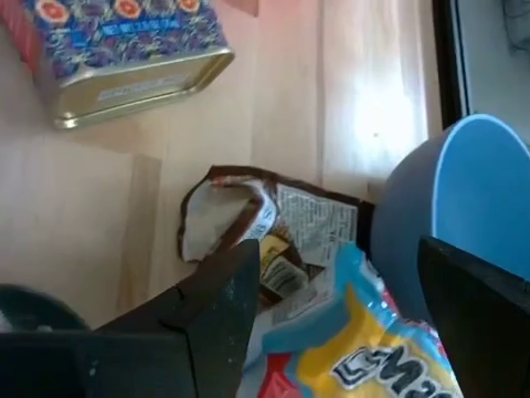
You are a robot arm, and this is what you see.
the torn brown packet left or right of hand: Left
the torn brown packet approach depth from fingertips: 37 millimeters
the patterned tin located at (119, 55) separation from fingertips: 96 millimeters
